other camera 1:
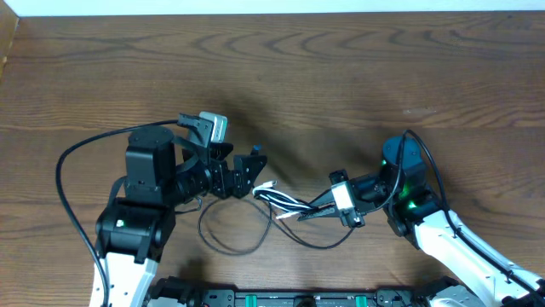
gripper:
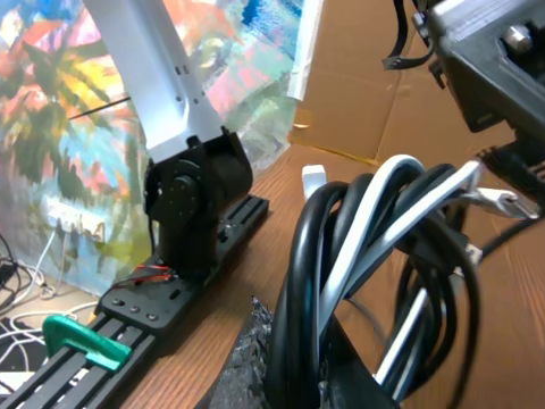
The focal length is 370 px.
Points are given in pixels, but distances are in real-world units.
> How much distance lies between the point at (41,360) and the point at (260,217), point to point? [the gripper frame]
1096 mm
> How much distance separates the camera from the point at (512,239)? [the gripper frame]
656 mm
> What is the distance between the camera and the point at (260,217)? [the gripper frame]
554 mm
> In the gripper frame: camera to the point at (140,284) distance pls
368 mm
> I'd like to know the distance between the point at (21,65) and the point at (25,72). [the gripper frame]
21 mm
